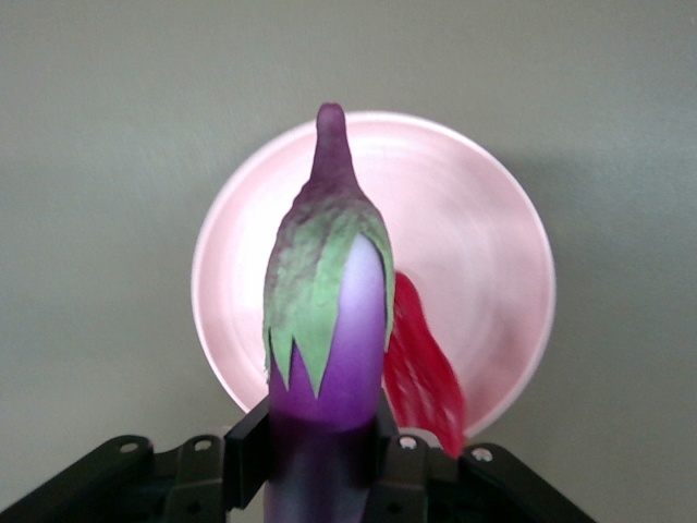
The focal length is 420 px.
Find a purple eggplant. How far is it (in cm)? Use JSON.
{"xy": [330, 272], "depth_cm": 10.0}
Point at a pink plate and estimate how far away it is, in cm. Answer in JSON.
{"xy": [471, 244], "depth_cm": 24.7}
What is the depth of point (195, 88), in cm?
24.3
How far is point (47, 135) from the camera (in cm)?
25.0
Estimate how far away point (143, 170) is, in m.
0.253
